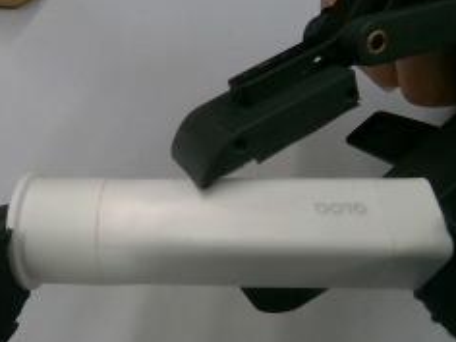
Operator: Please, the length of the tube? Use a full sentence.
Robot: The length of the tube is about 8.0 centimeters.
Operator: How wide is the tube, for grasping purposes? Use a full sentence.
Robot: The tube measures 2.0 centimeters across.
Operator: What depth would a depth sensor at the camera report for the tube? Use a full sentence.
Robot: In camera coordinates, the tube has a depth of 7.7 centimeters.
